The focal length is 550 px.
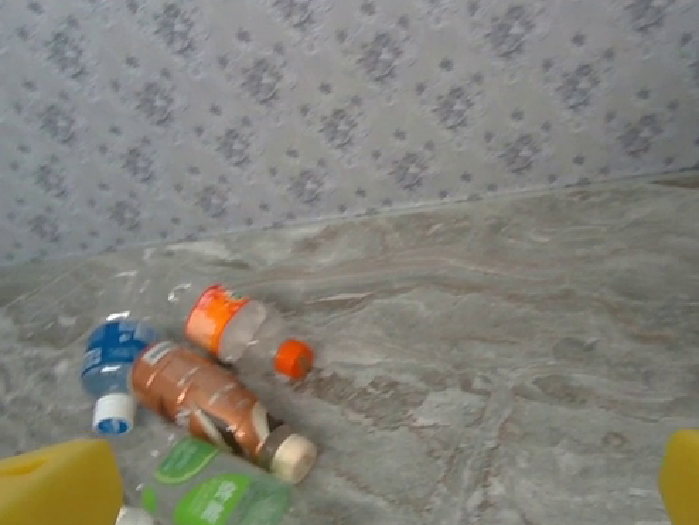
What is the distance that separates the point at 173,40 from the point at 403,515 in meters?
0.44

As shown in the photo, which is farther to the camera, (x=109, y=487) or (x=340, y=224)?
(x=340, y=224)

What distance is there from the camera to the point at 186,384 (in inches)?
17.03

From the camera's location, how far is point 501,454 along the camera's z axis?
383mm

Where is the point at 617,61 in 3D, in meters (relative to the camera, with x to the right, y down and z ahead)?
(0.239, -0.179, 0.472)

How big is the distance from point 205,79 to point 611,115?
1.281 feet

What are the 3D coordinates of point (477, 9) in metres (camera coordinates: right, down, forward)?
(0.108, -0.214, 0.455)

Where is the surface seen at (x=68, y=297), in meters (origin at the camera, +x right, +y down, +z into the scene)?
(-0.322, 0.041, 0.654)

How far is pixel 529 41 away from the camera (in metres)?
0.47

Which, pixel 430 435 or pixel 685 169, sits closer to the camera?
pixel 430 435

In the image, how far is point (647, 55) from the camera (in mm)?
466

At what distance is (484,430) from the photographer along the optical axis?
398 mm

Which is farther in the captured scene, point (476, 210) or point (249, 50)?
point (476, 210)

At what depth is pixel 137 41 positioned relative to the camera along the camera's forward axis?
51.4 centimetres

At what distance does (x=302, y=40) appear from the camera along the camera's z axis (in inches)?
19.47

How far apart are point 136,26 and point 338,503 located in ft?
1.44

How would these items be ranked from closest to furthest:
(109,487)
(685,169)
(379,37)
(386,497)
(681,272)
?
(109,487) < (386,497) < (681,272) < (379,37) < (685,169)

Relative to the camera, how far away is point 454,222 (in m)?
0.56

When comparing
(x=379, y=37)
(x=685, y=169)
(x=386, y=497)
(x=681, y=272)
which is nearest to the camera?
(x=386, y=497)

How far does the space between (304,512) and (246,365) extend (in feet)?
0.46

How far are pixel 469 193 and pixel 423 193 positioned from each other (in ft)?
0.16

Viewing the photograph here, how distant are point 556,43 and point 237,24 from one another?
0.926 ft

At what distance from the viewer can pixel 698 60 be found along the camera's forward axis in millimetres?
462
